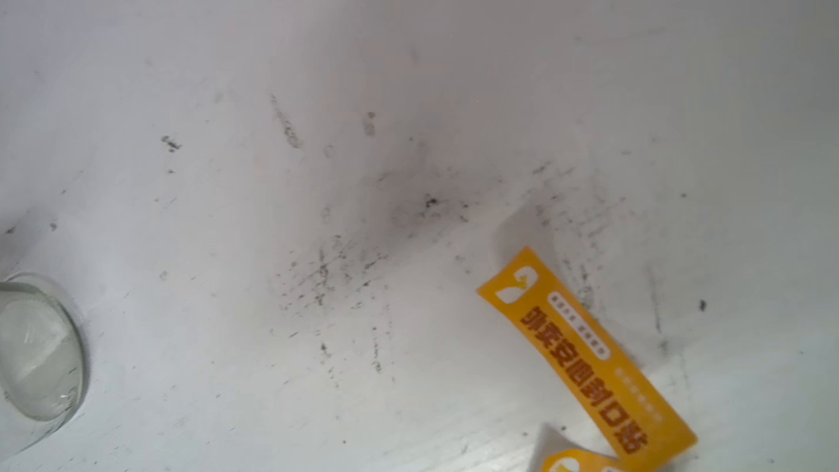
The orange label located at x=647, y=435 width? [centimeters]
2.0cm

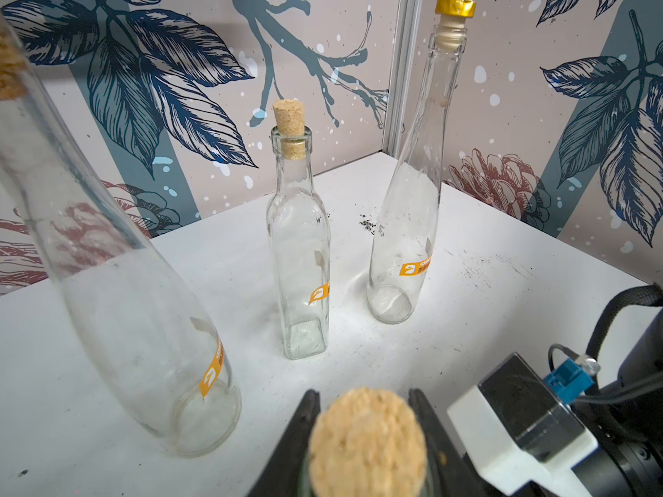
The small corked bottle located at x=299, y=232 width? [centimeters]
5.1cm

